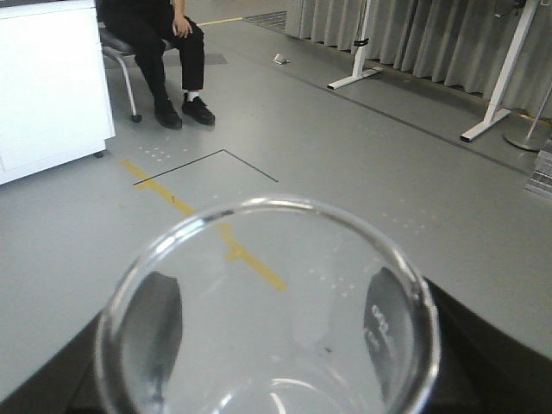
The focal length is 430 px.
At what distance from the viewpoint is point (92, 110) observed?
2.002 metres

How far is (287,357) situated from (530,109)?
3414mm

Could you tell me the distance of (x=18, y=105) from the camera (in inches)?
69.42

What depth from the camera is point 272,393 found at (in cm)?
11.9

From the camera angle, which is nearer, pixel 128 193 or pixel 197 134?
pixel 128 193

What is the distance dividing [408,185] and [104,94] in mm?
1538

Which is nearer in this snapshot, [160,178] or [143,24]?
[160,178]

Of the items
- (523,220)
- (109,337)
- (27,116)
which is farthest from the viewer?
(523,220)

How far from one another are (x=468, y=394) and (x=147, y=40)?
2.410 metres

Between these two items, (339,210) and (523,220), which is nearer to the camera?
(339,210)

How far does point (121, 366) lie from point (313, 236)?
0.056 m

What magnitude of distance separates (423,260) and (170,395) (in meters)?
1.734

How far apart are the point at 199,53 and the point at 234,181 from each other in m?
0.852

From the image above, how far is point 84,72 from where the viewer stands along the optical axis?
6.206 ft

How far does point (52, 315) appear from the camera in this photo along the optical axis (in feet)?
4.521

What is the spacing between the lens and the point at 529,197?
2.159 m

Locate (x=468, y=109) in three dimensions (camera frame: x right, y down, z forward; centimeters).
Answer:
(136.3, -59.5, 302.2)

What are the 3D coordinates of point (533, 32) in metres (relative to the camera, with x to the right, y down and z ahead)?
(1.670, -1.044, 2.773)

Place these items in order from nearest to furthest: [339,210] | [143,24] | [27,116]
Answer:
[339,210] < [27,116] < [143,24]

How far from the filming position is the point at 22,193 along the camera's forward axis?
6.160ft

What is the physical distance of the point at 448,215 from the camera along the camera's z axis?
77.88 inches

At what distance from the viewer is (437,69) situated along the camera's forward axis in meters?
3.265

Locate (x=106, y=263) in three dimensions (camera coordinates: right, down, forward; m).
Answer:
(-0.620, 0.258, 1.576)
